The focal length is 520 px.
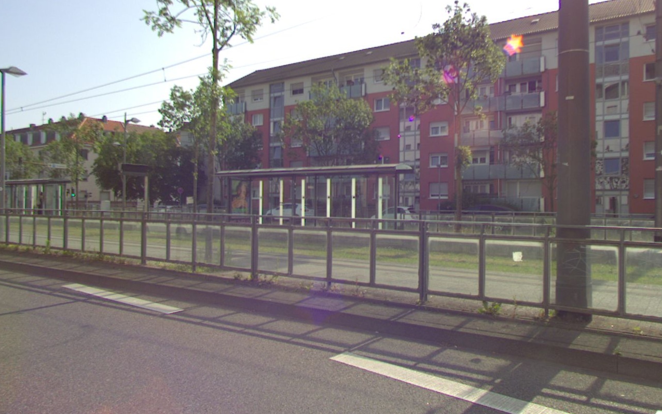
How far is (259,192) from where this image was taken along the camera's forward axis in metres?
24.8

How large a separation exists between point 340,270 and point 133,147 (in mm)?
49615

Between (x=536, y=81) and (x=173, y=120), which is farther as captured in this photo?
(x=536, y=81)

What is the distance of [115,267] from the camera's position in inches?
382

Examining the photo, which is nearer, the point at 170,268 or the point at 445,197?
the point at 170,268

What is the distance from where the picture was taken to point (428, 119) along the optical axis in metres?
44.5

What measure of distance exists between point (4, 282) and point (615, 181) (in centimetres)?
4000

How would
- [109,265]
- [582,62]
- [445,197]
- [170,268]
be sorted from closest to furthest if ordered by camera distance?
[582,62], [170,268], [109,265], [445,197]

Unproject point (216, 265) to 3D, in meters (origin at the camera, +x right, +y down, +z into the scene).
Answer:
(-1.94, 0.96, 8.84)

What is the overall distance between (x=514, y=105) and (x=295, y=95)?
23075 millimetres

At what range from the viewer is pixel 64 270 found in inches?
389

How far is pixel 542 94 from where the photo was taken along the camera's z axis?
127 ft

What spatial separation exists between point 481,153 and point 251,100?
26853mm

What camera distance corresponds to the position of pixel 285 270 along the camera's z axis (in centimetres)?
909

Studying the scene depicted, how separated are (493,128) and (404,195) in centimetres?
1039

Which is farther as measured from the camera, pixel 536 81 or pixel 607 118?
pixel 536 81

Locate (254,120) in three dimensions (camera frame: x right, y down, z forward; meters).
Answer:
(-8.40, -9.37, 57.35)

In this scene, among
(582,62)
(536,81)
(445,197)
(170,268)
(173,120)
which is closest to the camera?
(582,62)

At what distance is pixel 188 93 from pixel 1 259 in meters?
17.0

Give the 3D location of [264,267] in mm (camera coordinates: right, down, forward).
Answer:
(-1199, 1073, 9446)

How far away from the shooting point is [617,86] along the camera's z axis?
123 feet

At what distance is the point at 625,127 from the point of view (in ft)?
124

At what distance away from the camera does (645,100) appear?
3484cm
